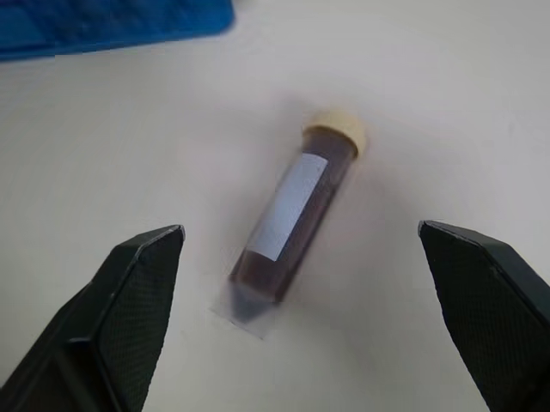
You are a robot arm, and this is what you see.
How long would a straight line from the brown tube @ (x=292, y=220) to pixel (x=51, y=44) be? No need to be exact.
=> 22 cm
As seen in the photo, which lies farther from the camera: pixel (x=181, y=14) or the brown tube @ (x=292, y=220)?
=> pixel (x=181, y=14)
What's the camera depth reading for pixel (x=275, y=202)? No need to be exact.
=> 17 cm
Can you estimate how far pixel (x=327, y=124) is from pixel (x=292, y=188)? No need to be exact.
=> 4 cm
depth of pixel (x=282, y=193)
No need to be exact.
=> 17 cm
